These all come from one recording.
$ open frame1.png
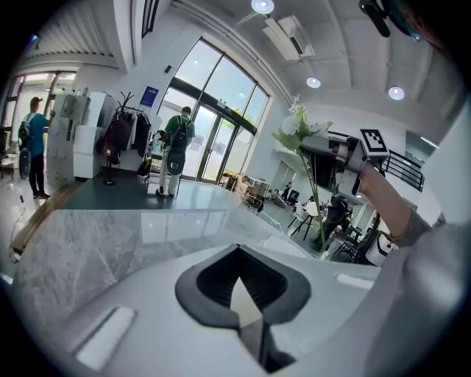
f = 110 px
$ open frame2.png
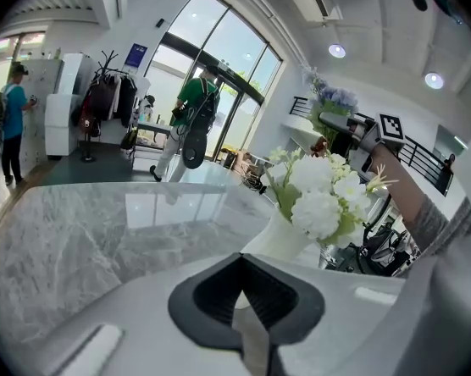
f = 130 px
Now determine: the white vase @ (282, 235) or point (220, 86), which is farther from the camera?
Point (220, 86)
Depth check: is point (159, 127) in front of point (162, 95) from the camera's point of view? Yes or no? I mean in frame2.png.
Yes
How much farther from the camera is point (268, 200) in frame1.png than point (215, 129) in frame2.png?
6 feet
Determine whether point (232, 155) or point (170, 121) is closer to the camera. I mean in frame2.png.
Point (170, 121)
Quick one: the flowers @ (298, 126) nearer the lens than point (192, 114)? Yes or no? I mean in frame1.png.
Yes
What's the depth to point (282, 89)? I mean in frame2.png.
Roughly 12 feet
